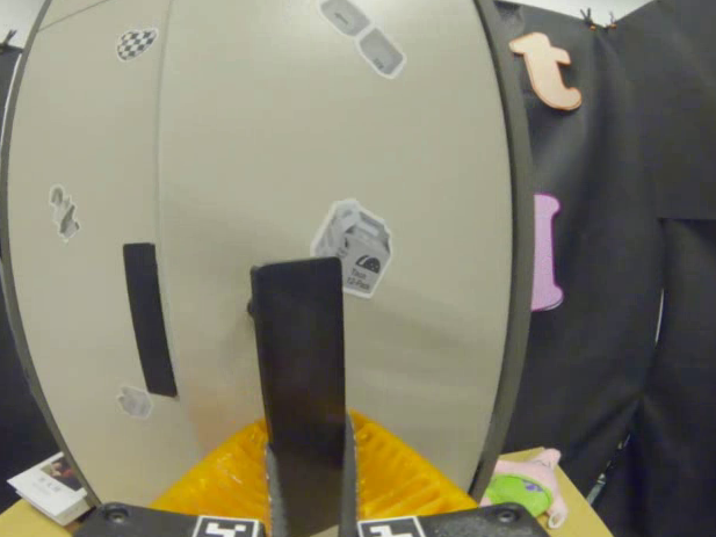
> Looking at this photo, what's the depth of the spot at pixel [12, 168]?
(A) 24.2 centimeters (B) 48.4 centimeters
(A) 24.2 centimeters
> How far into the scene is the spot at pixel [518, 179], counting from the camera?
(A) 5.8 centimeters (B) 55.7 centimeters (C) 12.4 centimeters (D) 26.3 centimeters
(D) 26.3 centimeters
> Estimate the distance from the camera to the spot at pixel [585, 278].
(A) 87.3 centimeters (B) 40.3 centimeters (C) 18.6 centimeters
(A) 87.3 centimeters
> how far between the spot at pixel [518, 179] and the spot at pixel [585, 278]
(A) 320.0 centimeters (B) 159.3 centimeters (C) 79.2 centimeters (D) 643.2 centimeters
(C) 79.2 centimeters
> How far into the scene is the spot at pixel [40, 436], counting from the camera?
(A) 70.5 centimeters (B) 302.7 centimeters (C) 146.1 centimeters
(A) 70.5 centimeters
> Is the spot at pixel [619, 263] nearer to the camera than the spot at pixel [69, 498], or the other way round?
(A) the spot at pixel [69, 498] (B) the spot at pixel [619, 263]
(A) the spot at pixel [69, 498]
